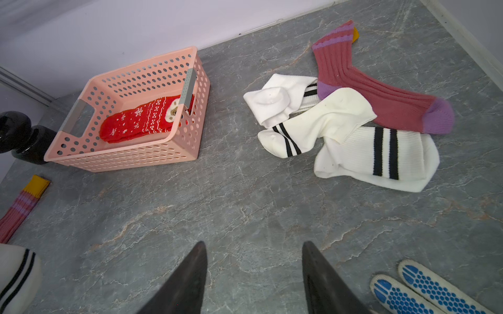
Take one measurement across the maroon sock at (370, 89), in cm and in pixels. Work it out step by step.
Real span ≈ 23.8 cm
Edge pixels: (315, 42), (422, 132)
Apparent span = √((422 - 315)² + (132 - 42)²) = 140 px
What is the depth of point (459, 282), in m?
0.177
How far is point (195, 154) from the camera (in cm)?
32.8
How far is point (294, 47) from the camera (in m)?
0.396
